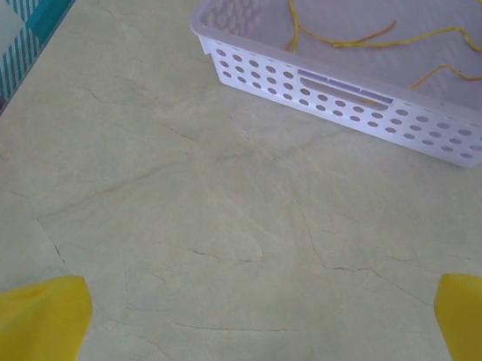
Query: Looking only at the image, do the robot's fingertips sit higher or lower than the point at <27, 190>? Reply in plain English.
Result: The robot's fingertips are lower in the image.
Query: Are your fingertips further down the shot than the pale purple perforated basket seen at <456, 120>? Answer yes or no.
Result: Yes.
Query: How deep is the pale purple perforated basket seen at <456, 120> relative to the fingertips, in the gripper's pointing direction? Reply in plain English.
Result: The gripper's remaining advance to be level with the pale purple perforated basket seen at <456, 120> is 15.0 cm.
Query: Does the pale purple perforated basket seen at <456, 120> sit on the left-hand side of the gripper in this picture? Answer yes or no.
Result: no
